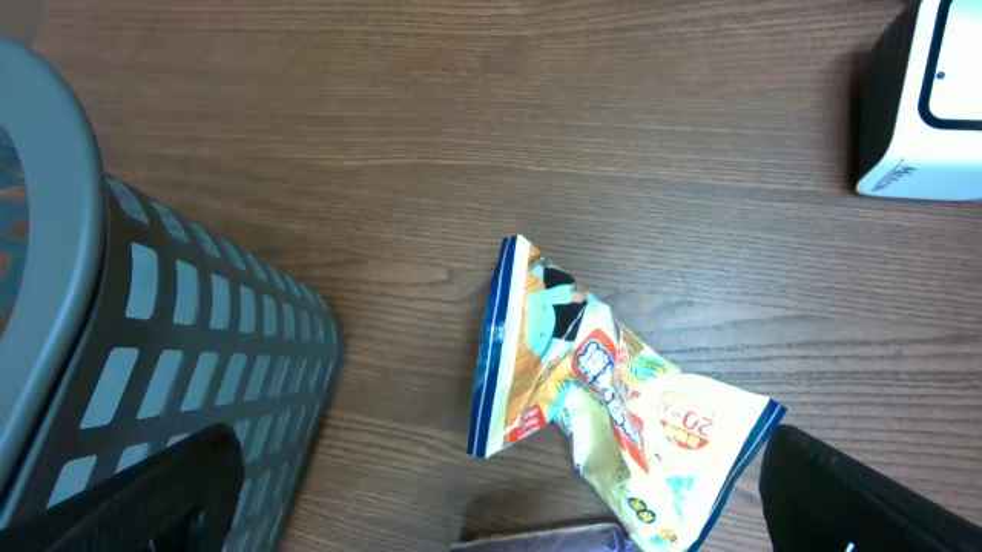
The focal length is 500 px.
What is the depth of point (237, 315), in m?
0.23
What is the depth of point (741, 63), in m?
0.40
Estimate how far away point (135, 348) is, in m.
0.17
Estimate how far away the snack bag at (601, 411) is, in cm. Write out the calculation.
Real size ≈ 18.1 cm
Endpoints: (482, 336), (728, 492)
Size in pixels = √((728 − 482)² + (492 − 336)²) = 291 px
Distance = focal length × real size ÷ size in pixels = 500 × 18.1 ÷ 291 = 31.1 cm
